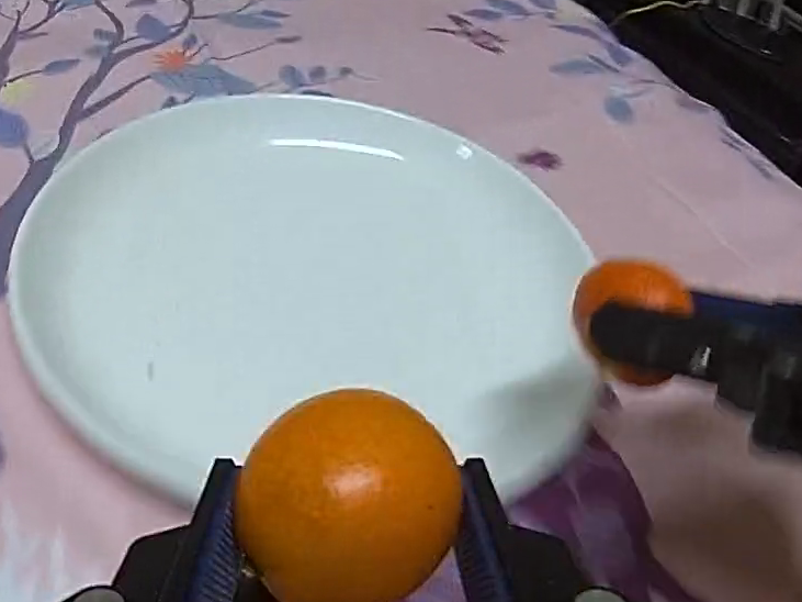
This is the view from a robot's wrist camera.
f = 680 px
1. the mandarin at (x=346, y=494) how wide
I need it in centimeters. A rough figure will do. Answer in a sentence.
Side to side, the width of the mandarin at (x=346, y=494) is about 4 cm.
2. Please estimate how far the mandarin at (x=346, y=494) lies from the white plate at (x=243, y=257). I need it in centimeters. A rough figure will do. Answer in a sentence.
Measured in 3D, the distance from the mandarin at (x=346, y=494) to the white plate at (x=243, y=257) is 22 cm.
